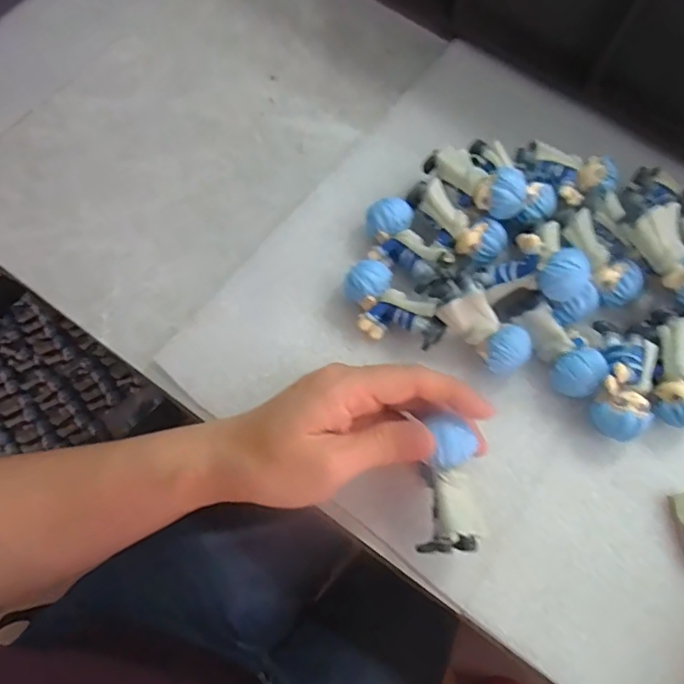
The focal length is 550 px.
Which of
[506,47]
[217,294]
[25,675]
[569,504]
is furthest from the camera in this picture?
[506,47]

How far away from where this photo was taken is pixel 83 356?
1.053m

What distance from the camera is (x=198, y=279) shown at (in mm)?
330

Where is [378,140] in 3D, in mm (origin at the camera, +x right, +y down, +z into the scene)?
(24, -133, 366)

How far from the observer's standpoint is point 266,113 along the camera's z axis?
0.380 meters

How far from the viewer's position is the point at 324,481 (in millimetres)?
245

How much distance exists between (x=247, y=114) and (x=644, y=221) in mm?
258

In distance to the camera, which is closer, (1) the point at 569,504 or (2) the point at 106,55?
(1) the point at 569,504

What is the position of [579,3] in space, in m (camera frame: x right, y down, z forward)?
(0.140, -0.200, 0.327)

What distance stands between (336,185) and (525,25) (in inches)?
6.35

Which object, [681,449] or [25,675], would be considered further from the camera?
[681,449]

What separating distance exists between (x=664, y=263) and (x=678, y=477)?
115mm

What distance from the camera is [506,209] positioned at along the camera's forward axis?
0.314 metres

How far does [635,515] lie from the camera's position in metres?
0.291

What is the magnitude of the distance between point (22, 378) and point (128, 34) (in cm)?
82.4

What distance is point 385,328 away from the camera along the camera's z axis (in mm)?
316

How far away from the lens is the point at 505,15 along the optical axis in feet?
1.186

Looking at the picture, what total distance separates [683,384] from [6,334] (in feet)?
3.714

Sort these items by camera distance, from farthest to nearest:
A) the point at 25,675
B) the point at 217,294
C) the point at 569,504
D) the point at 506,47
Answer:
the point at 506,47, the point at 217,294, the point at 569,504, the point at 25,675

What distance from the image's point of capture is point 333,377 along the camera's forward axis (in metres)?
0.249

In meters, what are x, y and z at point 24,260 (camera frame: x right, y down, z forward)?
(-0.191, -0.049, 0.333)

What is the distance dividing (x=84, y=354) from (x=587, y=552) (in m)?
0.989

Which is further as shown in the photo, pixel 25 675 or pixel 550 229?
pixel 550 229
